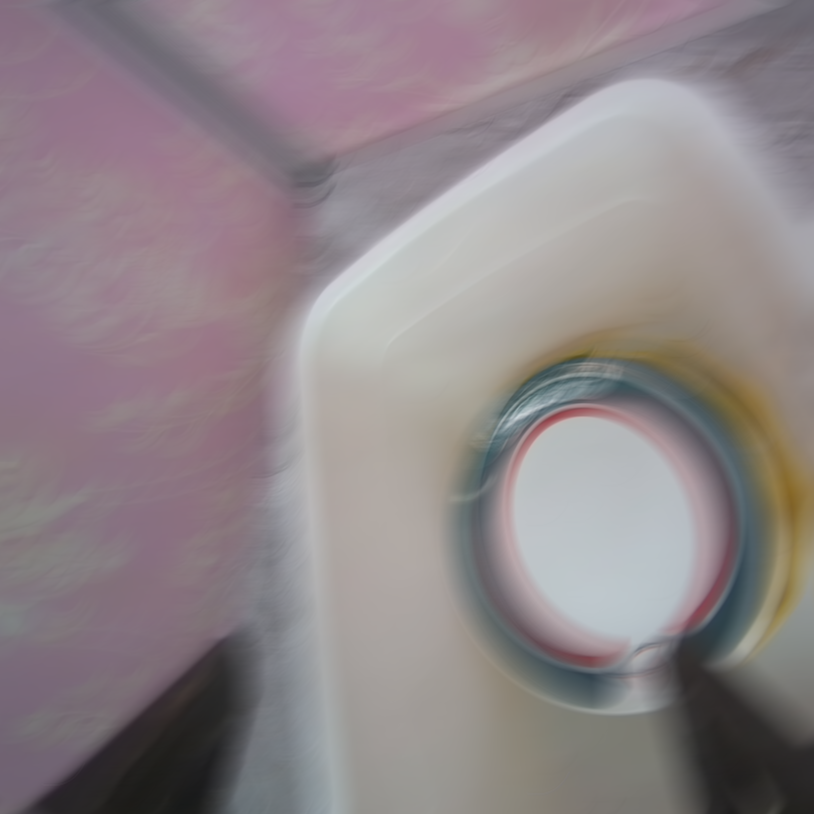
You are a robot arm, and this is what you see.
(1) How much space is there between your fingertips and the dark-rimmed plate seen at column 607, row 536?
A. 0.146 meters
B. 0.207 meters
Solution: B. 0.207 meters
